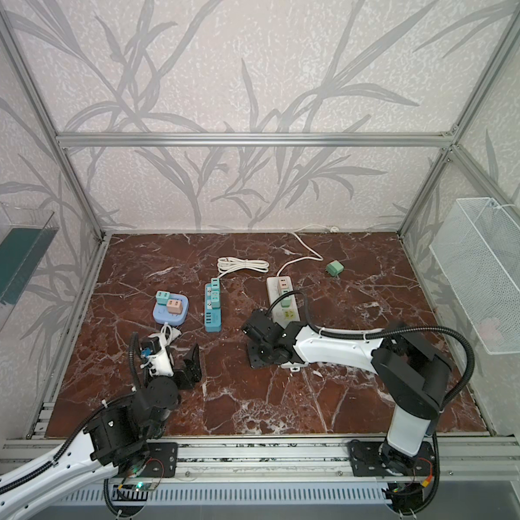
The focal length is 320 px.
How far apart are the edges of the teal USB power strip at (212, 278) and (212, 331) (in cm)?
16.4
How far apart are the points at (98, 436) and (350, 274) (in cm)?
89.8
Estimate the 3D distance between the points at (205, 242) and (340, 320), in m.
0.565
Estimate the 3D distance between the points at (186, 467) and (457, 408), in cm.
71.0
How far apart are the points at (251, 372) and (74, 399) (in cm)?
48.2
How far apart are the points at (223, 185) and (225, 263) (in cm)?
27.6
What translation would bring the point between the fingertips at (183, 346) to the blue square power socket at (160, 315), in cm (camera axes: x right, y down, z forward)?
-10.6, -4.2, 20.4
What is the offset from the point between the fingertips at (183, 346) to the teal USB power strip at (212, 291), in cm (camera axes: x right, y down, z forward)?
5.4, -11.6, 20.2
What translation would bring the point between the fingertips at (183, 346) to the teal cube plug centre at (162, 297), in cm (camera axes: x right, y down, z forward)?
-9.8, -10.0, 18.9
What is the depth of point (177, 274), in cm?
112.5
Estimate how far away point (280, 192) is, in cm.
116.2
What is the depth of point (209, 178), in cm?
110.7
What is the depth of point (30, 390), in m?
0.884
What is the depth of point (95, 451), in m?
0.546
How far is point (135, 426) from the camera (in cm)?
60.4
